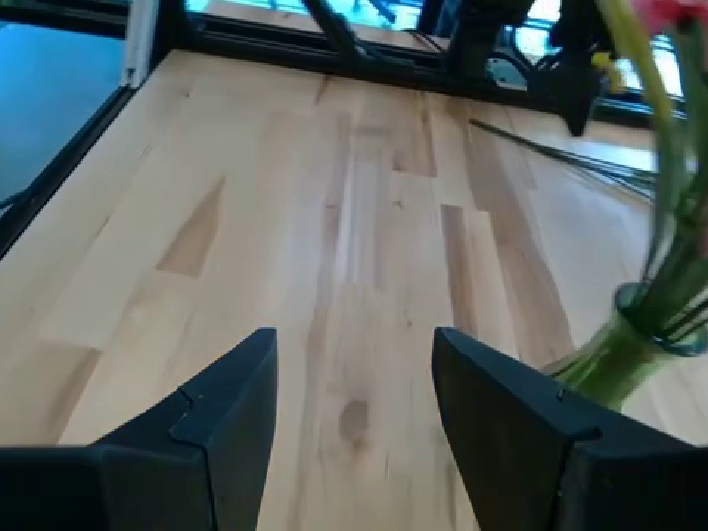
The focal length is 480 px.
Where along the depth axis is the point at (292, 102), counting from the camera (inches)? Around 20.5 in.
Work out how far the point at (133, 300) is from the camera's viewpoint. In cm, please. Roughly 30.6 cm.
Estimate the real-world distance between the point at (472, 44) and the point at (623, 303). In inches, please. Roughly 17.8 in.
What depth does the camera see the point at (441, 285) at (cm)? Roughly 36.9 cm from the viewpoint.
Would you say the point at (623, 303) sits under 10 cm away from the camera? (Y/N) N
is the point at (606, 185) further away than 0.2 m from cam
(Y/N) Y
